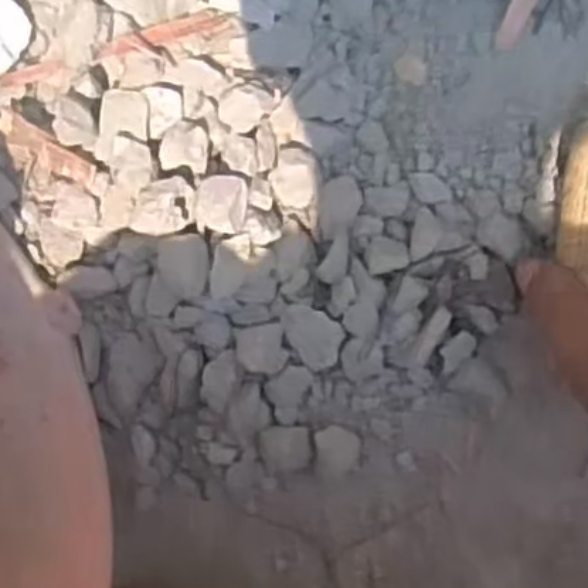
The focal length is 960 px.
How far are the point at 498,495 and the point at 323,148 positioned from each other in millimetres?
183

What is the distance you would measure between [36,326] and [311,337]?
12.5cm

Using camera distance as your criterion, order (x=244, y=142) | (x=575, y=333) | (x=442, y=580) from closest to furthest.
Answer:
(x=575, y=333), (x=244, y=142), (x=442, y=580)

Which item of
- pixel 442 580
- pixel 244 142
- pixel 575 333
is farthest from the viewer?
pixel 442 580

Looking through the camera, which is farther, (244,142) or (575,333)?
(244,142)

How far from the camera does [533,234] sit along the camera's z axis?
0.440 metres

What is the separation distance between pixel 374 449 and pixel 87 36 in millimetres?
231

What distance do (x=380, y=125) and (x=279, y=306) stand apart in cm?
9.4

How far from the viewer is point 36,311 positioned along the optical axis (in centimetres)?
43.0

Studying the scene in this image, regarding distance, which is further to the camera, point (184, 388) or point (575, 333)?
point (184, 388)

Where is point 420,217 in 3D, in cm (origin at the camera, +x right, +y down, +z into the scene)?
(5.6, -3.4, 43.2)

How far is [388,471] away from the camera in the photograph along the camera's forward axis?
461 mm

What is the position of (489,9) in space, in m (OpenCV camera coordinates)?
(0.088, -0.128, 0.433)

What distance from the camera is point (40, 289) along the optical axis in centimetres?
43.3

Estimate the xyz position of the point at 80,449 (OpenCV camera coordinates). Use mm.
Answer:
(-93, 68, 415)

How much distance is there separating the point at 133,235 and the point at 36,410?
0.293 feet

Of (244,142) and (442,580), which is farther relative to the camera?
(442,580)

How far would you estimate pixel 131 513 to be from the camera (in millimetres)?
456

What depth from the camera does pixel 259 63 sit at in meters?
0.426

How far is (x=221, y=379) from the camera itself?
0.433 meters

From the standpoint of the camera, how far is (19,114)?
423mm

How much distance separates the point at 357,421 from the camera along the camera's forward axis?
17.96 inches

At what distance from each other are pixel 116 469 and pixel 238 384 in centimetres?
7.5
